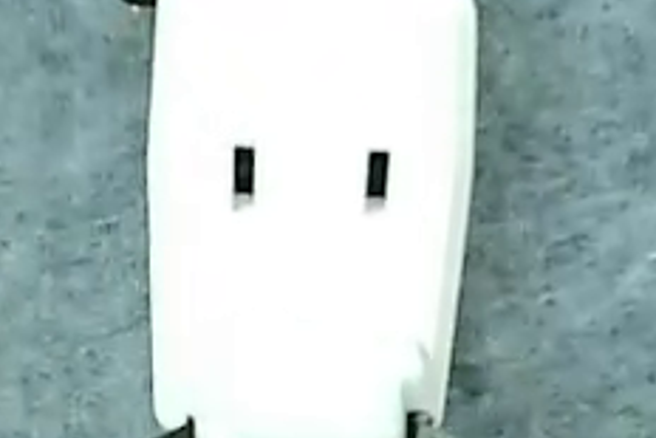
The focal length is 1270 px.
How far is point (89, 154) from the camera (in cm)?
15.4
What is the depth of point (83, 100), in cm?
15.1
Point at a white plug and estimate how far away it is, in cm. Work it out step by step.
Location: (315, 24)
Edges: (151, 272), (459, 281)
Apparent size = sqrt((459 - 151)**2 + (281 - 272)**2) = 308 px
Real size ~ 3.4 cm
Distance = focal length * real size / apparent size = 1270 * 3.4 / 308 = 14.0 cm
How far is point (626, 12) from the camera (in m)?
0.138
